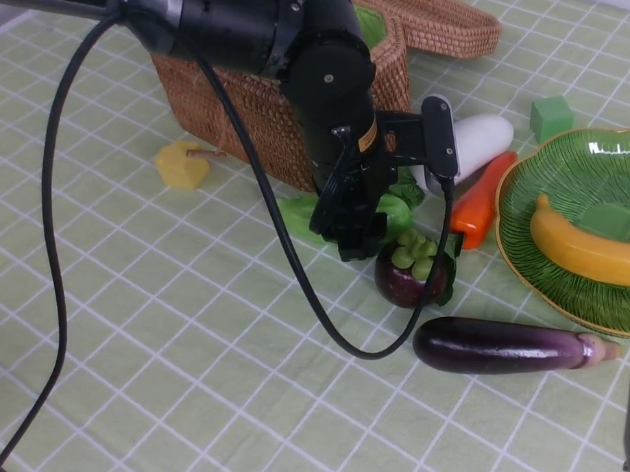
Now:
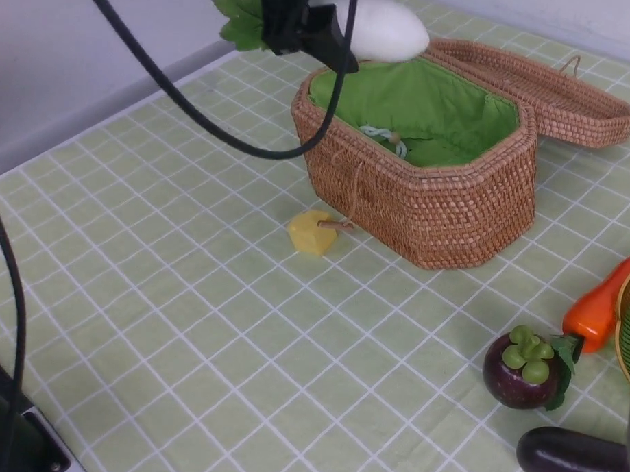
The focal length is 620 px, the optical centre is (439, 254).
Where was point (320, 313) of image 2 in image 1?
[201, 245]
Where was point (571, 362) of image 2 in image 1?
[454, 255]
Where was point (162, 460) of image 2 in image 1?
[47, 407]
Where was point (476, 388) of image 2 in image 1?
[371, 296]
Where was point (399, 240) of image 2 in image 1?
[277, 163]
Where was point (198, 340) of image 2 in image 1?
[71, 287]
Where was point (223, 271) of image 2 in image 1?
[90, 215]
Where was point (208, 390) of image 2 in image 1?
[90, 333]
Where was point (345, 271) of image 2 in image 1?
[223, 201]
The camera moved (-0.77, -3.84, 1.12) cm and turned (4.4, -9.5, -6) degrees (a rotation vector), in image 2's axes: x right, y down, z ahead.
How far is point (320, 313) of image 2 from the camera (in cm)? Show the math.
Same point in image 1: (201, 245)
Lens distortion: small
Without the rotation = (201, 245) rotated by (-4.4, 9.5, 6) degrees = (312, 274)
Shift in y = 274 − 313 = -39 px
Pixels from centre = 274 − 254 = 20 px
Depth = (focal length × move down − pixels from centre × move ahead) / shift = (620 × (-3.84) − 20 × 1.12) / (-39) = (-2380.8 − 22.4) / (-39) = -2403.2 / (-39) = 61.6 cm
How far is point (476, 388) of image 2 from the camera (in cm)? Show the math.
Same point in image 1: (371, 296)
Lens distortion: small
Without the rotation = (371, 296) rotated by (-4.4, 9.5, 6) degrees = (467, 342)
Shift in y = 342 − 388 = -46 px
Pixels from centre = 342 − 254 = 88 px
Depth = (focal length × move down − pixels from centre × move ahead) / shift = (620 × (-3.84) − 88 × 1.12) / (-46) = (-2380.8 − 98.56) / (-46) = -2479.36 / (-46) = 53.9 cm
